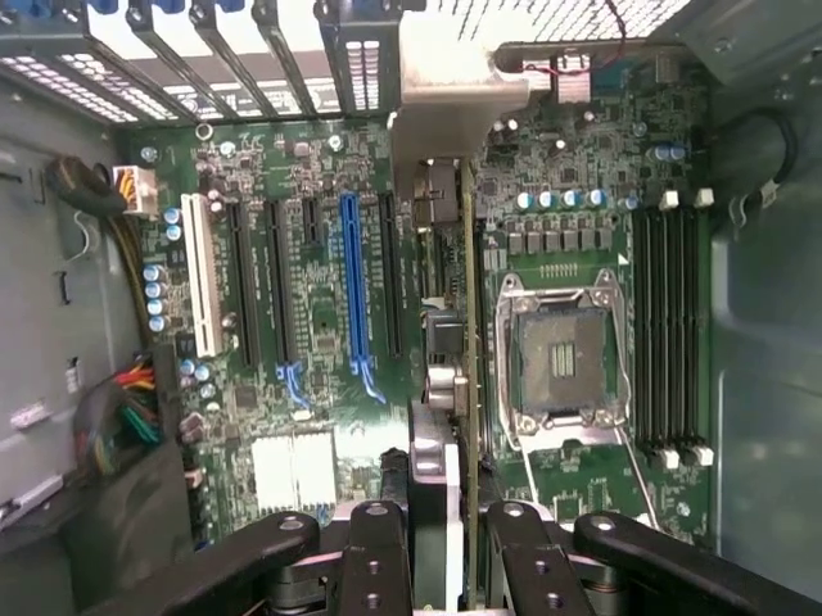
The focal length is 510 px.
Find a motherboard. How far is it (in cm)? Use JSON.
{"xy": [298, 282], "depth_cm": 28.1}
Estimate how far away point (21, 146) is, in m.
0.20
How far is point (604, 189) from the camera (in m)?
0.28
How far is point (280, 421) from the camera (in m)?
0.29
